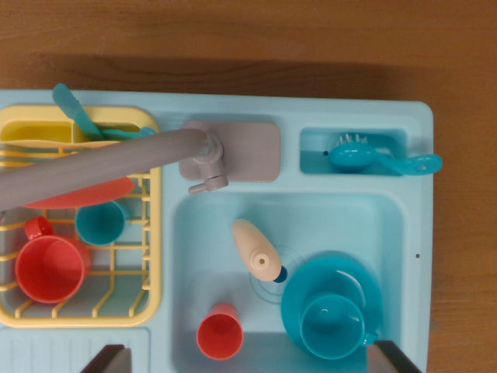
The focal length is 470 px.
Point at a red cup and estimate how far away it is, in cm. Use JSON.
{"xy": [220, 332], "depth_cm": 44.4}
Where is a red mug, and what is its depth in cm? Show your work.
Position in the image: (48, 268)
Opposite edges: (44, 303), (57, 236)
Span in pixels = √((57 - 44)² + (303 - 236)²) = 68 px
Real span ≈ 6.1 cm
Distance = focal length · real span / span in pixels = 470 · 6.1 / 68 = 42.2 cm
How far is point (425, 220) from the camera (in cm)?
40.9
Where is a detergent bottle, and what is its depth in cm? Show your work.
Position in the image: (255, 250)
Opposite edges: (241, 258), (269, 241)
Span in pixels = √((269 - 241)² + (258 - 241)²) = 33 px
Real span ≈ 2.6 cm
Distance = focal length · real span / span in pixels = 470 · 2.6 / 33 = 37.0 cm
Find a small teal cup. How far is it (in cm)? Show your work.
Position in the image: (99, 221)
Opposite edges: (76, 229), (126, 219)
Span in pixels = √((126 - 76)² + (229 - 219)²) = 51 px
Real span ≈ 4.7 cm
Distance = focal length · real span / span in pixels = 470 · 4.7 / 51 = 43.3 cm
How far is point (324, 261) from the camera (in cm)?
45.8
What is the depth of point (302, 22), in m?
0.504
